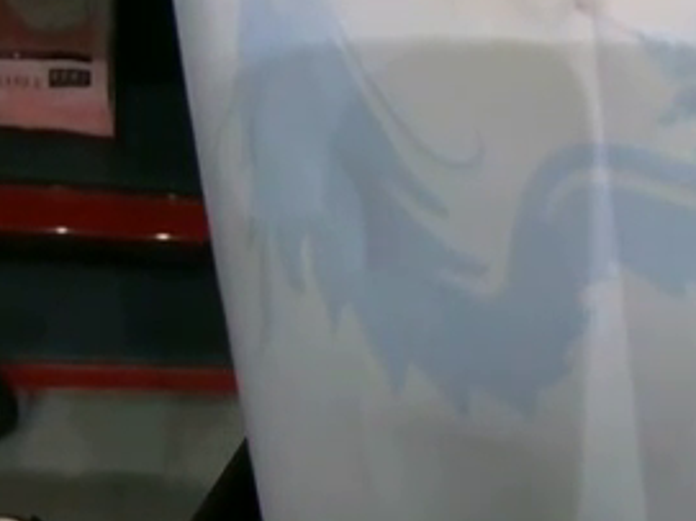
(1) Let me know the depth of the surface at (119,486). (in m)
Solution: Close to 1.097 metres.
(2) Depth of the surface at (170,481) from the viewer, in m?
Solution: Close to 1.103 metres.
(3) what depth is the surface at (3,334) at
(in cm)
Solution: 106.4 centimetres or so.
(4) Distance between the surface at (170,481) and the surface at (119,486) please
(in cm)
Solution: Looks like 5.9 centimetres.
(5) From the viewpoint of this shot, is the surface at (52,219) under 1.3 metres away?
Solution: Yes
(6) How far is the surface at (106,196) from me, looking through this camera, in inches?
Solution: Around 27.9 inches.
